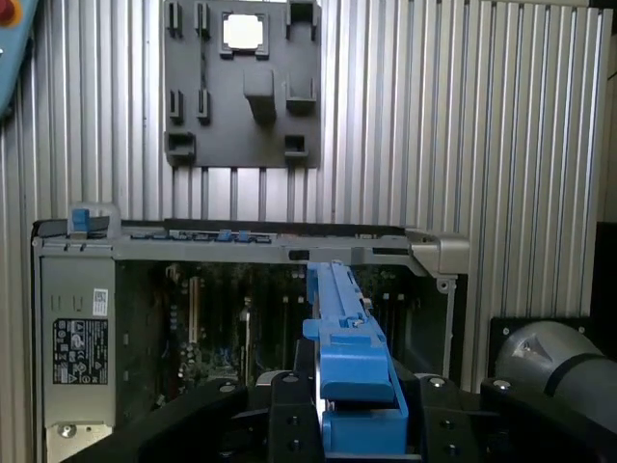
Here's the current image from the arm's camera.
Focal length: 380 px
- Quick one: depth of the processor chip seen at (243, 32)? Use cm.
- 49.7 centimetres
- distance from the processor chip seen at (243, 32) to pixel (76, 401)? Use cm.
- 46.7 centimetres
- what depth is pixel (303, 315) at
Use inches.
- 20.3 inches
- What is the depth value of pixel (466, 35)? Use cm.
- 54.8 centimetres
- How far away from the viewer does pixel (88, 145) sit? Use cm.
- 50.0 centimetres
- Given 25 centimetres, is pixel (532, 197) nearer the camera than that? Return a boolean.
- false
